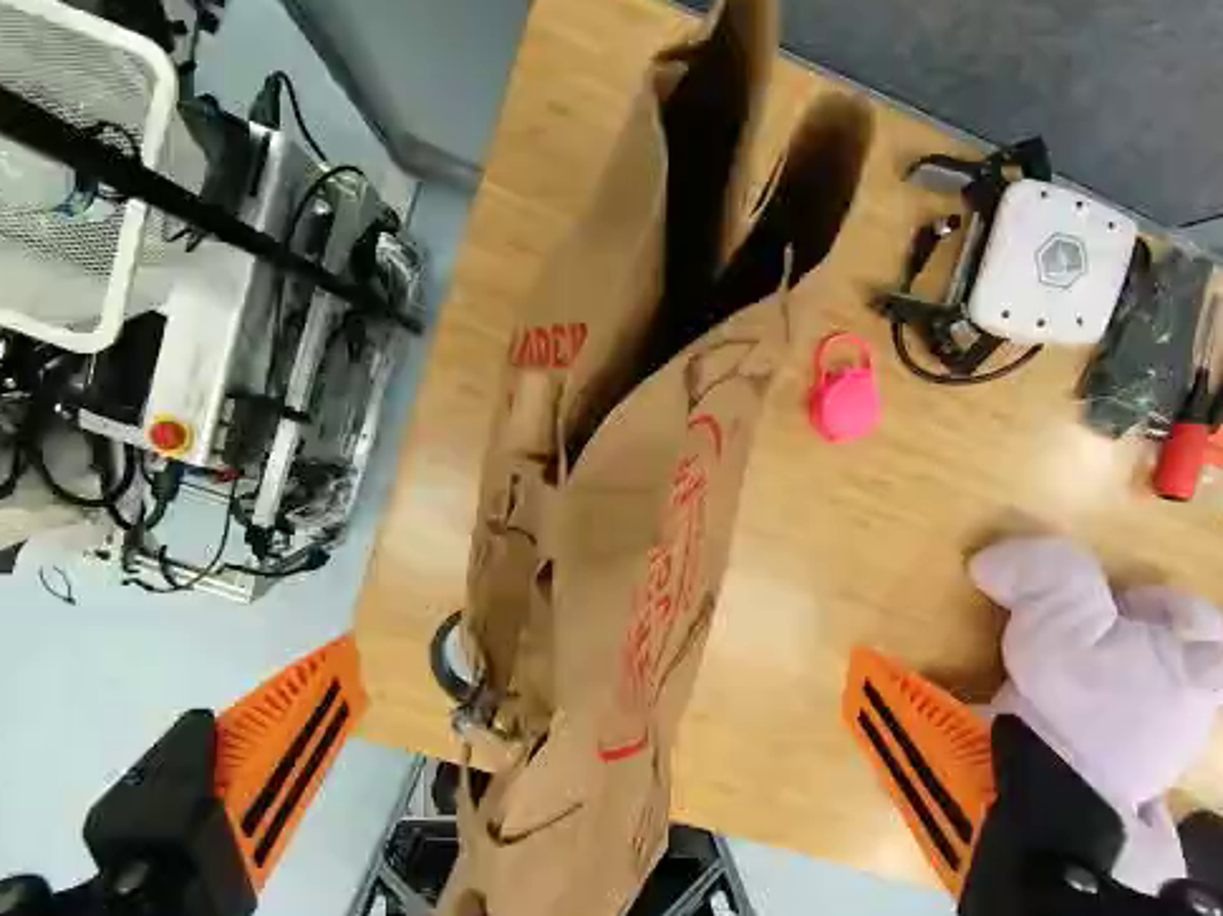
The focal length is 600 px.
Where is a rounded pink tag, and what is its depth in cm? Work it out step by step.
Location: (843, 402)
Opposite edges: (843, 331), (843, 440)
Apparent span = 440 - 331 = 109 px
Physical span ≈ 8.7 cm
Distance = focal length · physical span / apparent span = 600 · 8.7 / 109 = 47.9 cm
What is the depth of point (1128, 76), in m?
0.378
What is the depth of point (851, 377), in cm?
45.6
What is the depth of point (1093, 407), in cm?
49.3
